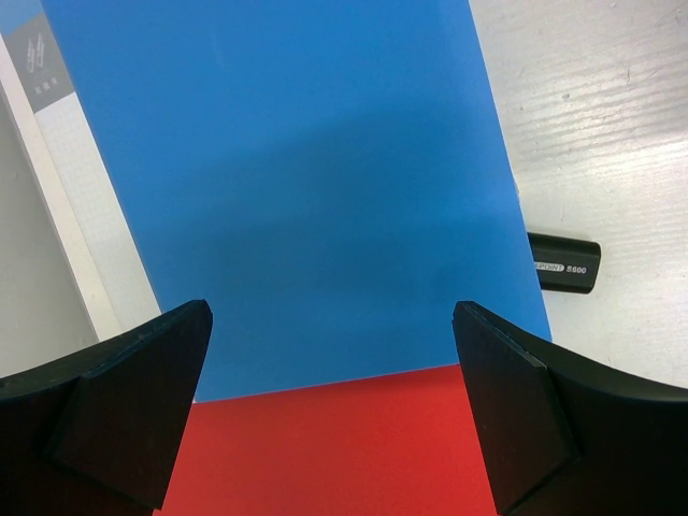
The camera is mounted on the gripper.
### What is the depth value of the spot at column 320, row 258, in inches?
About 8.2 inches.

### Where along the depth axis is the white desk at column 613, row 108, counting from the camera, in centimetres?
About 17.3 centimetres.

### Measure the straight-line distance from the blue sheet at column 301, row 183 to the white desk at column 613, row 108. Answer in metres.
About 0.138 metres.

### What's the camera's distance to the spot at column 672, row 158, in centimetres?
About 17.1 centimetres.

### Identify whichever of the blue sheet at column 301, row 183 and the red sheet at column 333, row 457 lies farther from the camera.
The red sheet.

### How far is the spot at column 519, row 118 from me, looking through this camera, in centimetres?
About 18.4 centimetres.

